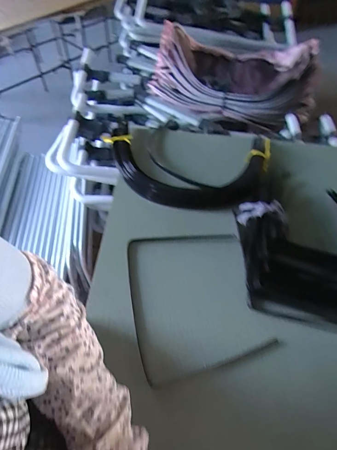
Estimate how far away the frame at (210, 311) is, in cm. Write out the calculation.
Edge pixels: (168, 238), (212, 368)
True size ≈ 29.8 cm
Apparent size = √((212 − 168)² + (368 − 238)²) = 137 px
Focal length ≈ 270 px
Distance = focal length × true size / apparent size = 270 × 29.8 / 137 = 58.7 cm
